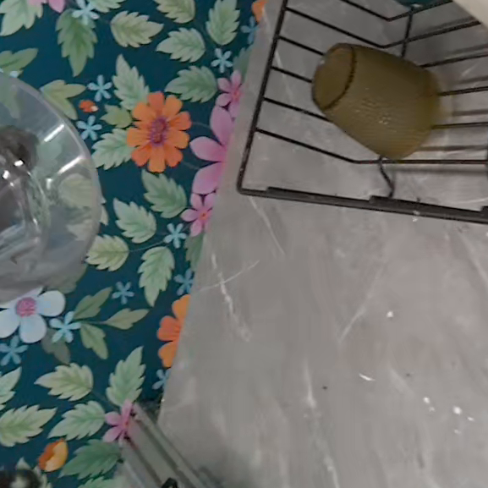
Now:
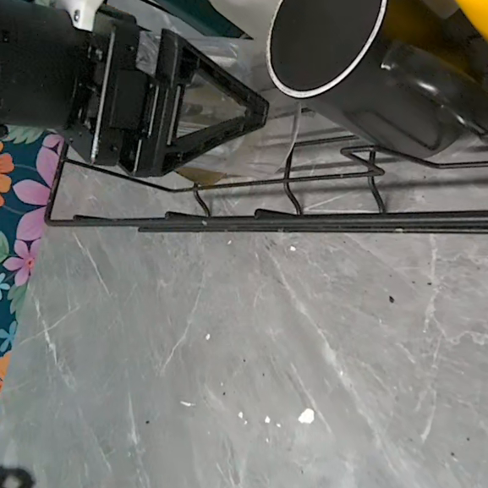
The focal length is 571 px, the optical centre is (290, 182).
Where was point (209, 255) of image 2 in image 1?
[391, 231]
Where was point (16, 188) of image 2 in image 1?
[193, 144]
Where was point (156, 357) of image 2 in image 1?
[333, 326]
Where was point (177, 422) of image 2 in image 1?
[355, 394]
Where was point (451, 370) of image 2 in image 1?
out of view
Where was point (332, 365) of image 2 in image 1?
out of view
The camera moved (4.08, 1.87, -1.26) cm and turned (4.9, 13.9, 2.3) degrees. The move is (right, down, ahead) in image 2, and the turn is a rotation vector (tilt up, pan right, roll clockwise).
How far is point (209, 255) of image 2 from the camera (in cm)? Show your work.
Match in image 1: (391, 231)
Lens distortion: small
Without the rotation = (391, 231) rotated by (-4.9, -13.9, -2.3) degrees = (255, 279)
Shift in x = 255 - 209 = 46 px
Pixels from centre = 255 - 290 = -35 px
Depth = (focal length × move right - pixels from centre × move ahead) / shift = (571 × 4.08 - (-35) × (-1.26)) / 46 = (2329.68 - 44.1) / 46 = 2285.58 / 46 = 49.7 cm
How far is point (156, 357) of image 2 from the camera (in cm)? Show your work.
Match in image 1: (333, 326)
Lens distortion: small, but non-square pixels can throw off triangulation
Depth ≈ 49.9 cm
